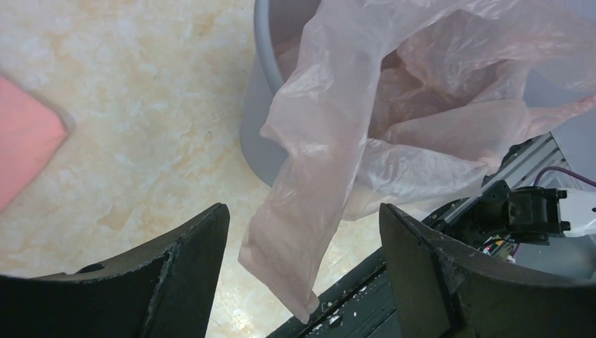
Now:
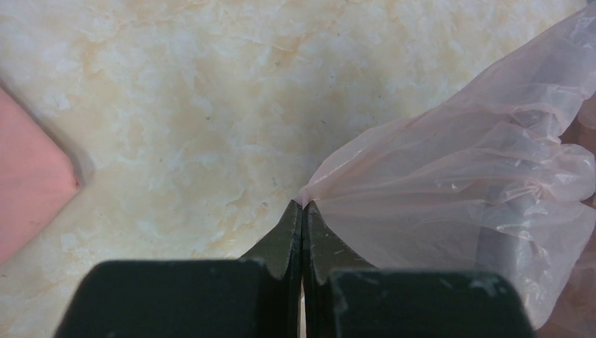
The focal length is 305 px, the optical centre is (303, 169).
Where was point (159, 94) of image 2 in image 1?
[114, 65]
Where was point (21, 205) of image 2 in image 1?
[26, 148]
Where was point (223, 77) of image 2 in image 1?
[161, 48]
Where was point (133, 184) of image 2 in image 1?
[106, 130]
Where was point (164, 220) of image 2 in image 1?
[134, 152]
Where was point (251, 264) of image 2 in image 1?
on the gripper
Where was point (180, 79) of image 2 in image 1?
[129, 53]
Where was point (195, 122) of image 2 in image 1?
[145, 81]
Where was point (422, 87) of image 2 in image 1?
hidden
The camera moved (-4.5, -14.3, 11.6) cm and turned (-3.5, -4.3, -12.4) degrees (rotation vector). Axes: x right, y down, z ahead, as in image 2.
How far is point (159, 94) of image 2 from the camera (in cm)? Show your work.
Same point in image 1: (114, 65)
Lens distortion: small
Without the rotation = (114, 65) rotated by (3.5, 4.3, 12.4) degrees = (168, 13)
Disparity in y = 13 - 94 = -81 px
Pixels from centre = 13 - 169 = -156 px
Depth = (focal length * move down - pixels from centre * move ahead) / disparity = (305 * (-14.3) - (-156) * 11.6) / (-81) = (-4361.5 - (-1809.6)) / (-81) = -2551.9 / (-81) = 31.5 cm
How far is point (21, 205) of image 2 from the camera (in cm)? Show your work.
Same point in image 1: (26, 148)
Lens distortion: small
Without the rotation = (26, 148) rotated by (3.5, 4.3, 12.4) degrees = (74, 77)
Disparity in y = 77 - 205 = -128 px
Pixels from centre = 77 - 169 = -92 px
Depth = (focal length * move down - pixels from centre * move ahead) / disparity = (305 * (-14.3) - (-92) * 11.6) / (-128) = (-4361.5 - (-1067.2)) / (-128) = -3294.3 / (-128) = 25.7 cm
